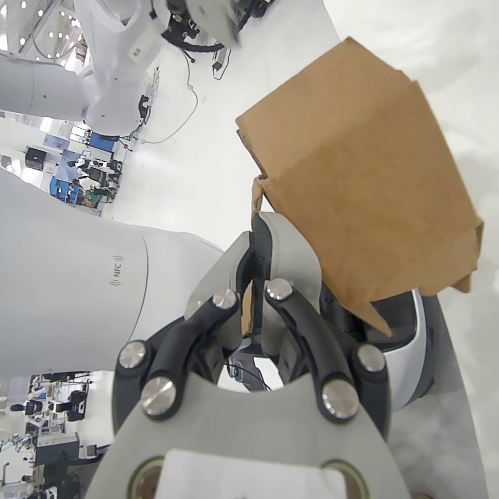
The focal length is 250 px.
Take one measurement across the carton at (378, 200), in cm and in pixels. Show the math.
Physical size ~ 14.8 cm
Opposite edges: (289, 79), (443, 289)
Apparent size = sqrt((443 - 289)**2 + (289 - 79)**2) = 260 px
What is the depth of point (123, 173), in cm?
484.3
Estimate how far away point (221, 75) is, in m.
2.440
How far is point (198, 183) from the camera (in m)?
2.299
